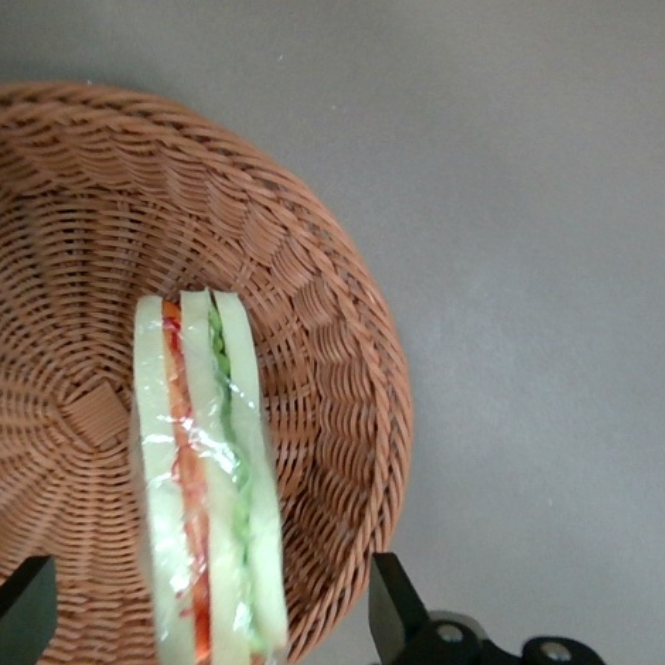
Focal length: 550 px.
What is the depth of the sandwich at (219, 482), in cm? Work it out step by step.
Physical size ≈ 4.7 cm
Endpoints: (145, 492), (274, 475)
Apparent size = √((274 - 145)² + (492 - 475)²) = 130 px
Depth = focal length × physical size / apparent size = 550 × 4.7 / 130 = 19.9 cm
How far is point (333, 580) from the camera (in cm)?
25.2
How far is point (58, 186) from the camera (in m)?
0.248
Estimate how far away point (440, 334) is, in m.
0.281
